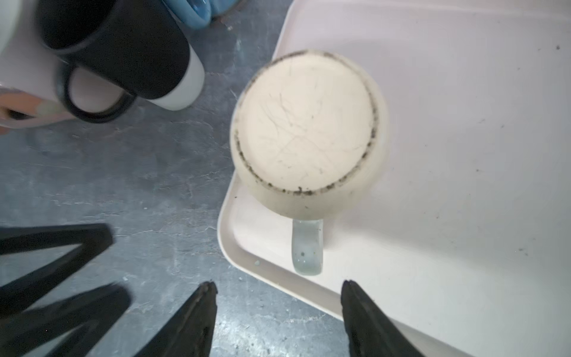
Determine if the tray at (453, 244) is positioned left of the end effector.

nope

Tell me the end-effector-frame translation to the mug at (310, 125). Report lengths in centimeters.

1.6 cm right / 6.5 cm up / 3.3 cm forward

What two moves in the plane normal to the approach direction would put the TCP in line with the handle at (106, 115)? Report lengths in centimeters.

16.1 cm left / 5.1 cm up

How far ahead of the fingertips is the handle at (106, 115), measured along the gripper's pointing direction? Report lengths in centimeters.

13.3 cm

Would a 4 cm advance of the TCP along its approach vector fall short of the tray at (453, 244)?

yep

